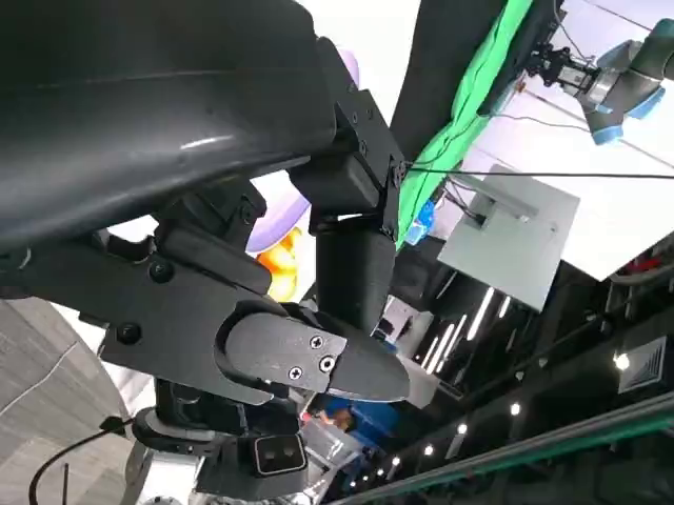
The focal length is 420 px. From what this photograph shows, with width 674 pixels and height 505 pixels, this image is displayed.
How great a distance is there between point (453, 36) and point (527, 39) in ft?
1.150

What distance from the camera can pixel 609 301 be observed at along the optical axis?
312.3 cm

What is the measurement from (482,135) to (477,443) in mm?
3173

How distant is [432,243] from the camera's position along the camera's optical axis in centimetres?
201.4

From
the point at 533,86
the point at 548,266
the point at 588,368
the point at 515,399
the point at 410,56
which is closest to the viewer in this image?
the point at 410,56

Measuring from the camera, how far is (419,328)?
5.305m

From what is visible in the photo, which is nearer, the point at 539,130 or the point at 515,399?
the point at 539,130

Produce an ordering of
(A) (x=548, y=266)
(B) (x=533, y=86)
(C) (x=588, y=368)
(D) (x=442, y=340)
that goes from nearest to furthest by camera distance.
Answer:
(A) (x=548, y=266)
(B) (x=533, y=86)
(C) (x=588, y=368)
(D) (x=442, y=340)

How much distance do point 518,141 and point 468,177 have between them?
62.4cm

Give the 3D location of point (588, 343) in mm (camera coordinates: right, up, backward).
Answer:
(1864, -682, -3121)

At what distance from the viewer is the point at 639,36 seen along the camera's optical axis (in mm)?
1478

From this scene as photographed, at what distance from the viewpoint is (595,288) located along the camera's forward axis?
3393 millimetres

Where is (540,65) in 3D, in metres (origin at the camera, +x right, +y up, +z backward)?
(0.445, 0.425, -0.922)

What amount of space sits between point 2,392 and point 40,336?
206 mm

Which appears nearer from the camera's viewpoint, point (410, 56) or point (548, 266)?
point (410, 56)

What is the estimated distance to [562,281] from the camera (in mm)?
3858

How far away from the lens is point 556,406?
313.5 centimetres

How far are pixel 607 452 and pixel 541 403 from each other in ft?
3.138

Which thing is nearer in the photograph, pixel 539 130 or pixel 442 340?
pixel 539 130

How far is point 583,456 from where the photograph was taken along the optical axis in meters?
2.384

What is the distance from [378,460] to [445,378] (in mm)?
1415

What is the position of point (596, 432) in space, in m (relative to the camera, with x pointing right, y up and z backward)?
(1.401, -0.992, -2.262)

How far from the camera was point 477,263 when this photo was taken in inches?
47.72
